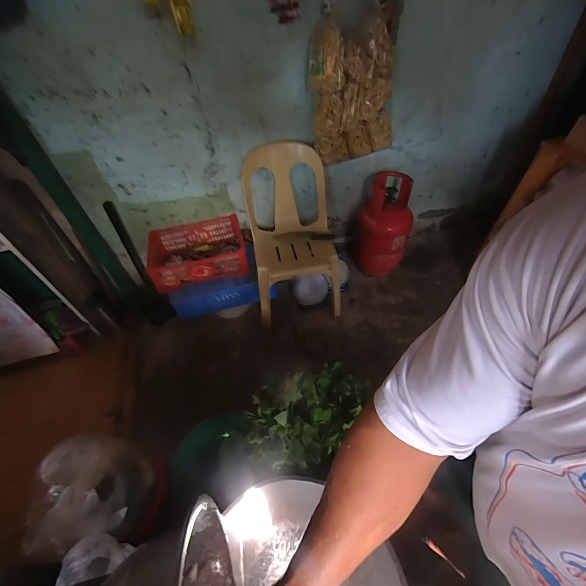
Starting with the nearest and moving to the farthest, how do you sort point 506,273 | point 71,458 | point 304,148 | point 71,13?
point 506,273
point 71,458
point 71,13
point 304,148

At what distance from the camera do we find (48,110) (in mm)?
1092

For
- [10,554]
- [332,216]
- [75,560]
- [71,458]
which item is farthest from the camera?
[332,216]

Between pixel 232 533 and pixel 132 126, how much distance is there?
1444 millimetres

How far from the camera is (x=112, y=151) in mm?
1234

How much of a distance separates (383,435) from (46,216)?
1.632 metres

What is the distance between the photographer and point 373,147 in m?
1.321

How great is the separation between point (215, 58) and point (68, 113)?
0.580 m

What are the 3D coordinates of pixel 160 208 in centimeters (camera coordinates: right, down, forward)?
(-64.4, -40.8, 144.9)

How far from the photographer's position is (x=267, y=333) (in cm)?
152.1

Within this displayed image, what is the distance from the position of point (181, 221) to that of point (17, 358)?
983mm

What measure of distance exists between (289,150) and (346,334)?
3.038 feet

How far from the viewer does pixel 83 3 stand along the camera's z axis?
963mm

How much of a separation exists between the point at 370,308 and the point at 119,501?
4.388 feet

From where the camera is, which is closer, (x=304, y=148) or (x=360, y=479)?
(x=360, y=479)

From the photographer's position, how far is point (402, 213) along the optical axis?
1.526 meters

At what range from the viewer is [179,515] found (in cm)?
87.9

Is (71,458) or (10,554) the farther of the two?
(10,554)

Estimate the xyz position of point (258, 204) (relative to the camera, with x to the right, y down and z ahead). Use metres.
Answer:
(-0.176, -0.453, 1.538)

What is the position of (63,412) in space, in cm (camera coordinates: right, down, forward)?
(-104.0, 54.4, 131.8)

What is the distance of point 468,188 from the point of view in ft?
5.777

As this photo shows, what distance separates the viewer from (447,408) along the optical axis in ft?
0.846

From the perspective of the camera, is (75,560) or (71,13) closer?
(75,560)
